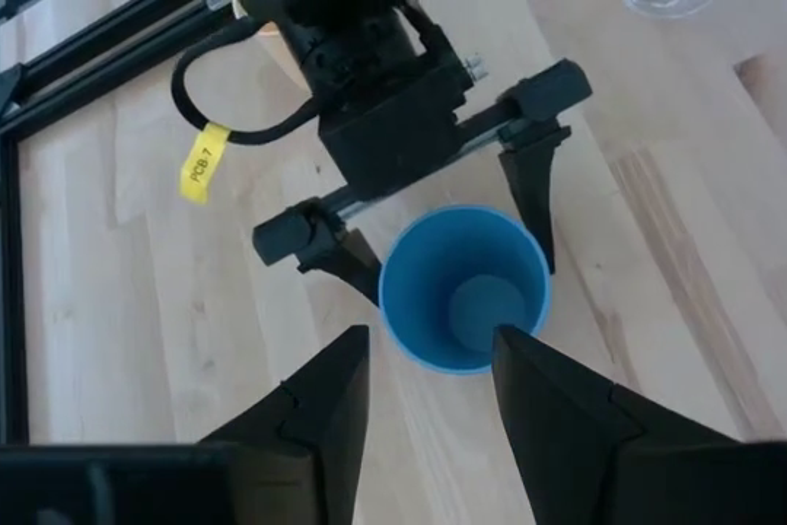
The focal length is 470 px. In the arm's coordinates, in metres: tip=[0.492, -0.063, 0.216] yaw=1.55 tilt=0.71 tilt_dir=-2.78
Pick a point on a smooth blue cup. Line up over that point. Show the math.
Smooth blue cup: at (465, 277)
Spot straight below the gripper: (508, 390)
Error right in the image ≈ -0.021 m
Error up in the image ≈ 0.072 m
Image right, in the arm's axes = (cos(yaw), sin(yaw)) = (cos(1.55), sin(1.55)) = (0.021, 1.000)
Image up, in the arm's axes = (-sin(yaw), cos(yaw)) = (-1.000, 0.021)
Move = error right × image right + error up × image up = -0.021 × (0.021, 1.000) + 0.072 × (-1.000, 0.021) = (-0.072, -0.019) m
Goal = tip + move = (0.492, -0.063) + (-0.072, -0.019) = (0.420, -0.082) m
Distance to move = √((-0.072)² + (-0.019)²) = 0.074 m
Lined up to begin with (within 0.02 m)? 0.074 ≥ 0.02, so no
